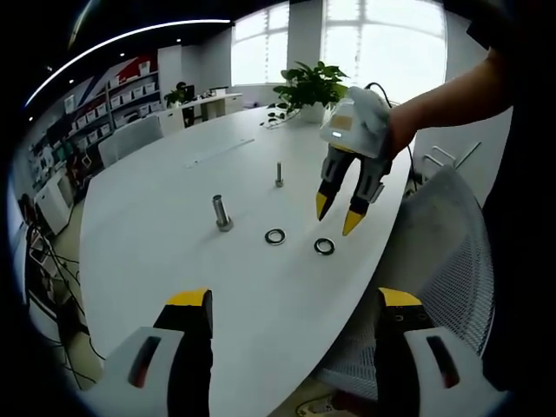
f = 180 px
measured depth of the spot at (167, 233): 305 mm
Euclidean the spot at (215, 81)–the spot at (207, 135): 3812 mm
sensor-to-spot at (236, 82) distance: 3059 mm
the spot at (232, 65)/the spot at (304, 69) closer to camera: the spot at (304, 69)
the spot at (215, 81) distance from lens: 3184 mm
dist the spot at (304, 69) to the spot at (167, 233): 957 mm
